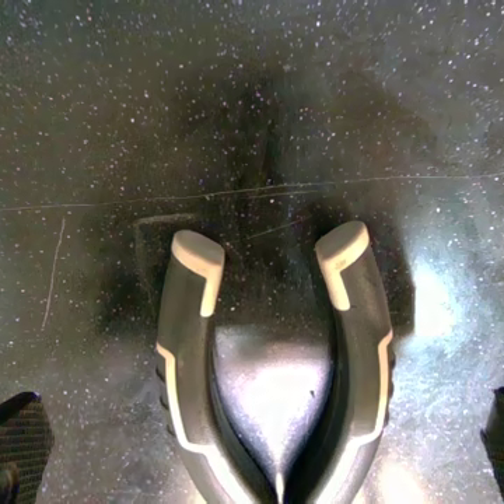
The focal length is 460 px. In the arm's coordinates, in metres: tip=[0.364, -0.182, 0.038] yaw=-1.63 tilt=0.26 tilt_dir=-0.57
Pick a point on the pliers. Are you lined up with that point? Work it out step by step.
Pliers: at (329, 469)
Where the gripper would land: (251, 366)
Offset right in the image ≈ 0.018 m
Offset up in the image ≈ -0.021 m
Image right, in the arm's axes = (cos(yaw), sin(yaw)) = (cos(-1.63), sin(-1.63)) = (-0.059, -0.998)
Image up, in the arm's axes = (-sin(yaw), cos(yaw)) = (0.998, -0.059)
Move = offset right · image right + offset up · image up = 0.018 · (-0.059, -0.998) + (-0.021) · (0.998, -0.059) = (-0.022, -0.017) m
New position = tip + move = (0.364, -0.182) + (-0.022, -0.017) = (0.342, -0.199) m
Length of the move = √((-0.022)² + (-0.017)²) = 0.028 m
Lined up (within 0.02 m)? 0.028 ≥ 0.02, so no
